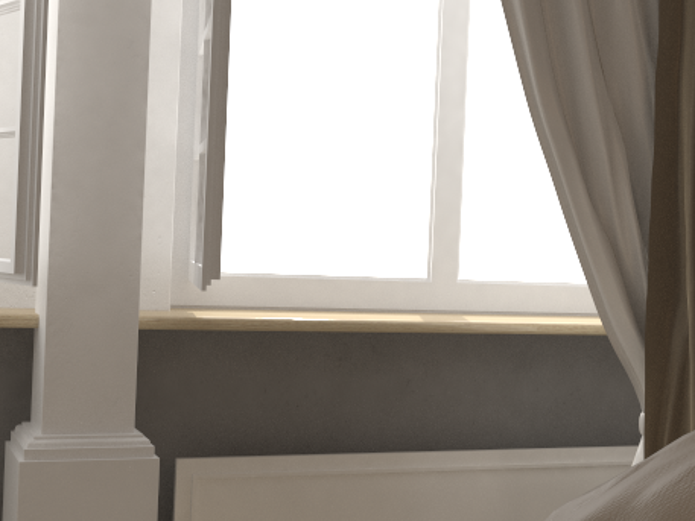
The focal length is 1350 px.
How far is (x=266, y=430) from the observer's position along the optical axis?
357 centimetres

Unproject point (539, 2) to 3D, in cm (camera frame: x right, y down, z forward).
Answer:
(43, -58, 299)

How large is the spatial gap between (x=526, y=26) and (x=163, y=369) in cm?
128

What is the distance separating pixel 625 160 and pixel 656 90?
174 mm

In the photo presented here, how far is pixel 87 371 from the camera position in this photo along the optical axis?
306cm

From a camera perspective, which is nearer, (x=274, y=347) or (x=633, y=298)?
(x=633, y=298)

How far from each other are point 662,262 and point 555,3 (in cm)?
64

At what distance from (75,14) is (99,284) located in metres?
0.60

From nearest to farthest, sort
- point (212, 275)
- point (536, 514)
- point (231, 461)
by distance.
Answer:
point (212, 275) → point (231, 461) → point (536, 514)

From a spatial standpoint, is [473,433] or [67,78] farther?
[473,433]

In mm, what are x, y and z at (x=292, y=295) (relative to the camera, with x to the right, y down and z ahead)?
(-147, 95, 3701)

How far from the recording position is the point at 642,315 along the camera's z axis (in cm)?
314

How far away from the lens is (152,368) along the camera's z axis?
3473 millimetres

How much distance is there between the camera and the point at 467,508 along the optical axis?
365 cm

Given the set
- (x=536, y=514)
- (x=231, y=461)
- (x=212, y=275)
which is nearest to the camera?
(x=212, y=275)

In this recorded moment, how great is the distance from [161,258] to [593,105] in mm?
1171

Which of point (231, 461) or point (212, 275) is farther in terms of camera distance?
point (231, 461)

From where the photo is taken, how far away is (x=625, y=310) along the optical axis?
10.1 feet

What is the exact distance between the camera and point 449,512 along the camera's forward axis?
363 centimetres

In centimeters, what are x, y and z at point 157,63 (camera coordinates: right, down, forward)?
(-48, -50, 345)

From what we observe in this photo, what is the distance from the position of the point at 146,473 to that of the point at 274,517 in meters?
0.52

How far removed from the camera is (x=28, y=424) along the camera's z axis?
3185 mm

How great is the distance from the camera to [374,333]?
144 inches
